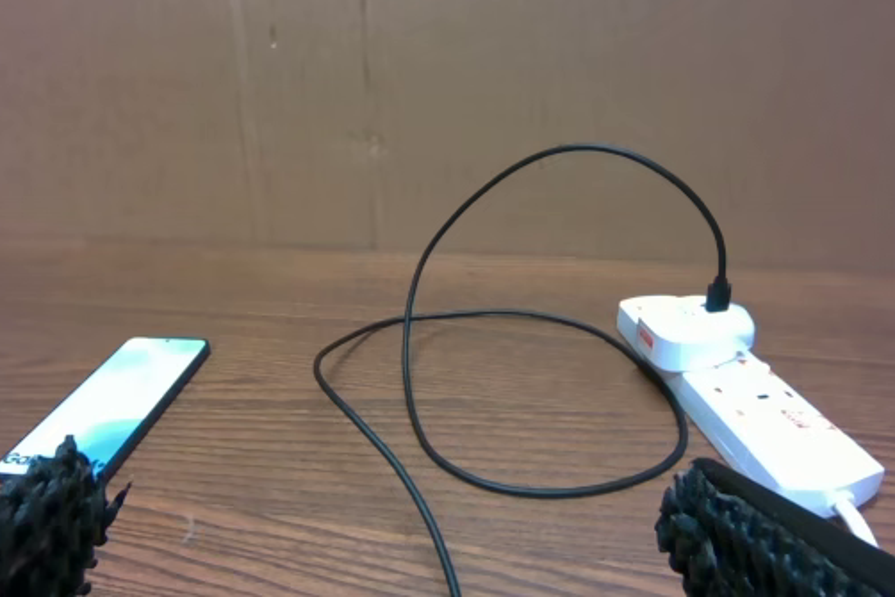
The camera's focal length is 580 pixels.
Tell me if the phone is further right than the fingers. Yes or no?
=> no
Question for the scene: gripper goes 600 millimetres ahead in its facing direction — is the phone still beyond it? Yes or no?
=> no
